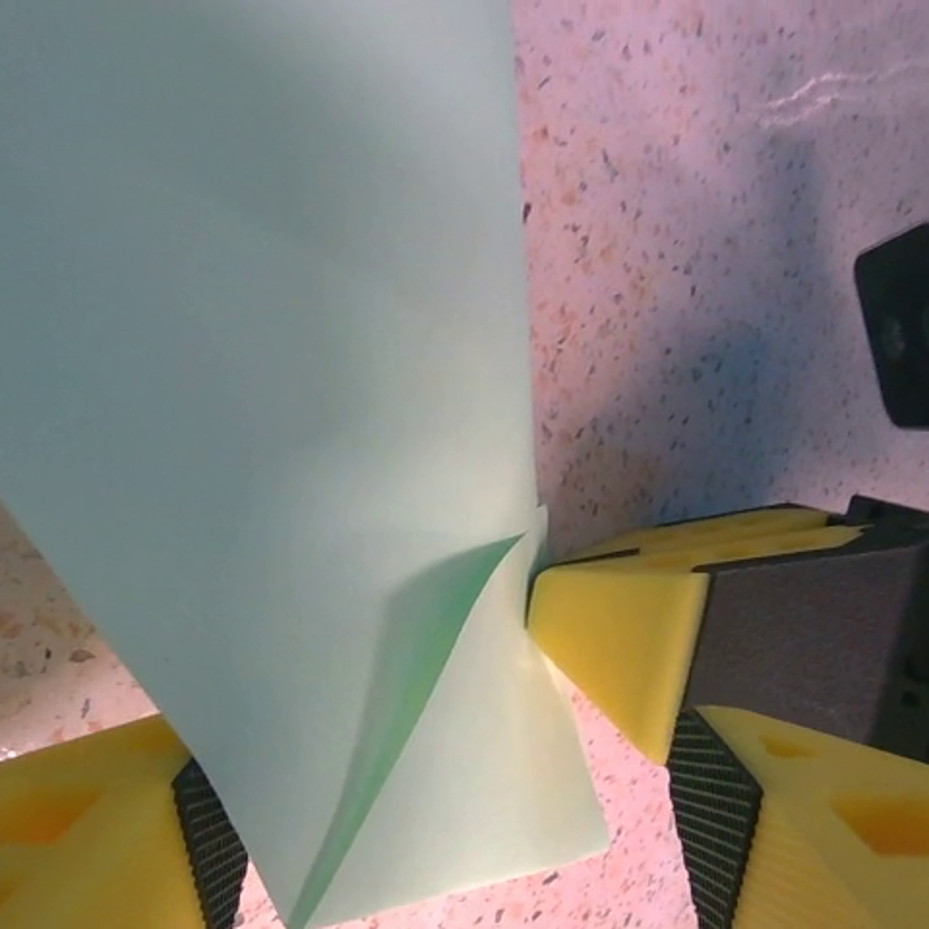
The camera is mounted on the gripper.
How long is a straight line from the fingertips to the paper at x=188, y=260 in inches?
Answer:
2.8
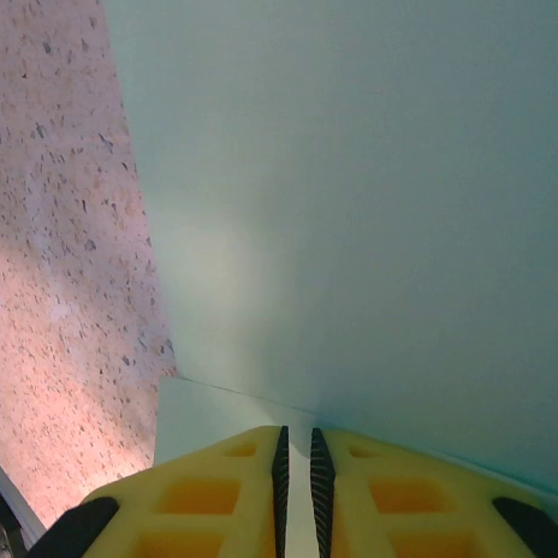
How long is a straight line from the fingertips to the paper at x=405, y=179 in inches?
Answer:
2.2
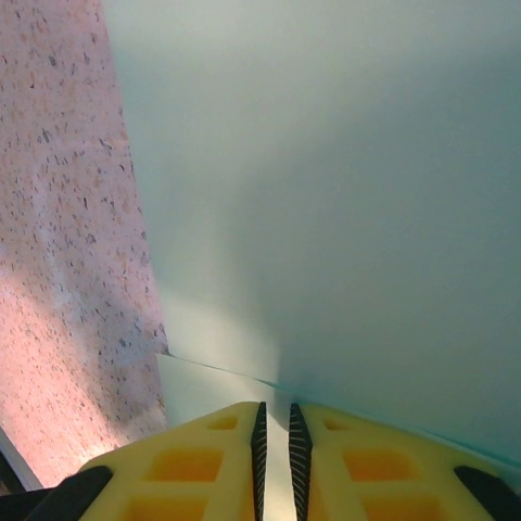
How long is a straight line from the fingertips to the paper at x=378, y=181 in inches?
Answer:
2.2
